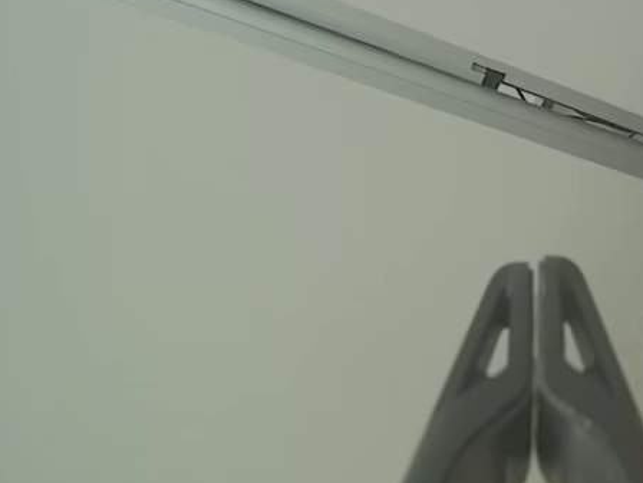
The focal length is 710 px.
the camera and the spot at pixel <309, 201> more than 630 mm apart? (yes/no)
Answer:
Yes
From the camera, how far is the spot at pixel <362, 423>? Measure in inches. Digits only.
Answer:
38.6
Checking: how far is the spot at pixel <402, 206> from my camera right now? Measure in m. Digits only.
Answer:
0.806
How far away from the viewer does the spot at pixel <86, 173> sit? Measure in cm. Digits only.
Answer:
87.1
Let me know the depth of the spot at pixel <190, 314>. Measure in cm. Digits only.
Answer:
94.4
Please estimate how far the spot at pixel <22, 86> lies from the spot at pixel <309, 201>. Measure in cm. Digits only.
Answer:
30.9
